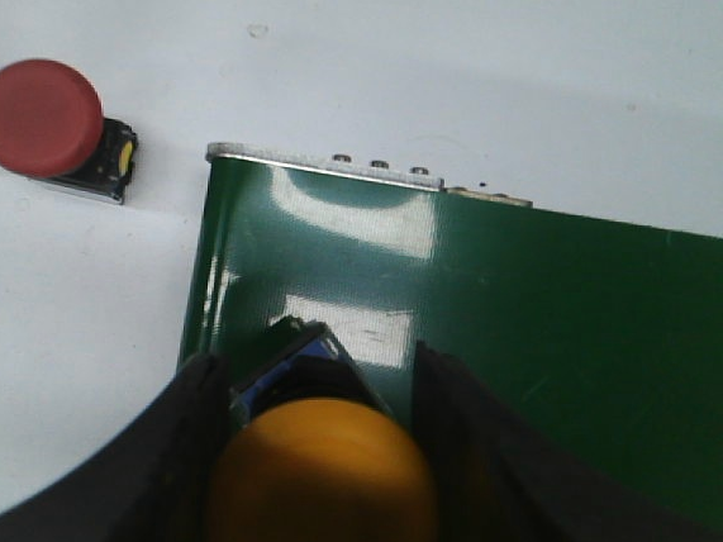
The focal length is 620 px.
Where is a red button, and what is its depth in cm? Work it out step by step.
Pixel: (37, 112)
Endpoints: (39, 60), (39, 176)
Span in the image = 176 - 60 = 116 px
True span ≈ 3.7 cm
Depth = focal length · true span / span in the image = 620 · 3.7 / 116 = 19.8 cm
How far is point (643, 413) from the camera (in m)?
0.21
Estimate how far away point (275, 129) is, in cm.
27.8
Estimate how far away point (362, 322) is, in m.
0.21
